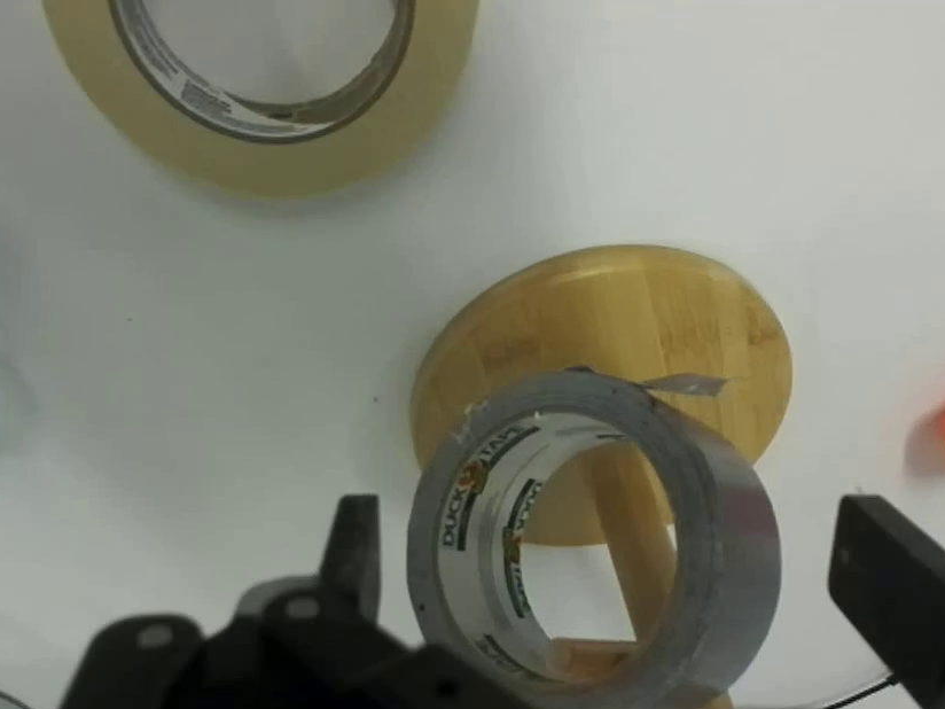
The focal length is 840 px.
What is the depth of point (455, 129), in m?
0.29
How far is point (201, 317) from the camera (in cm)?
32.6
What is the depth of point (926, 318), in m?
0.36
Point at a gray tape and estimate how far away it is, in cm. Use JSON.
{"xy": [565, 411], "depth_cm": 25.0}
